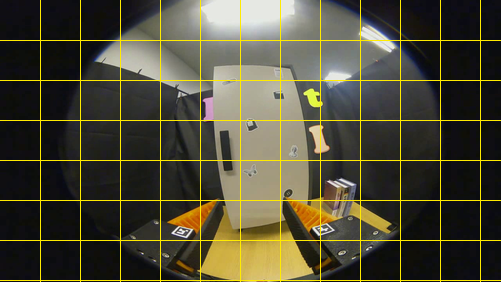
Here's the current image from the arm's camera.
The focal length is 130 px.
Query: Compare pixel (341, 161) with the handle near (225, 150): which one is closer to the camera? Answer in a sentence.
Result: From the camera's viewpoint, the closer of pixel (341, 161) and the handle near (225, 150) is the handle near (225, 150).
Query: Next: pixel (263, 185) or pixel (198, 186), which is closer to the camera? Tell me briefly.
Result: Depth-wise, of pixel (263, 185) and pixel (198, 186), the nearer is pixel (263, 185).
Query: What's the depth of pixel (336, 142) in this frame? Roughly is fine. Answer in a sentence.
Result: Seen from the camera, pixel (336, 142) lies at a depth of 1061 mm.
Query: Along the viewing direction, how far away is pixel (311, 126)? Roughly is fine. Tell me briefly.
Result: The camera is separated from pixel (311, 126) by 1136 mm.
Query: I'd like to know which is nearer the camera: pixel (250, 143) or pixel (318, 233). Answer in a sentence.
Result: Between pixel (250, 143) and pixel (318, 233), the one closer to the camera is pixel (318, 233).
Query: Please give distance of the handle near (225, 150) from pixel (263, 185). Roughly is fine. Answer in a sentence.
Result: Taking depth into account, the handle near (225, 150) and pixel (263, 185) are 170 mm apart.
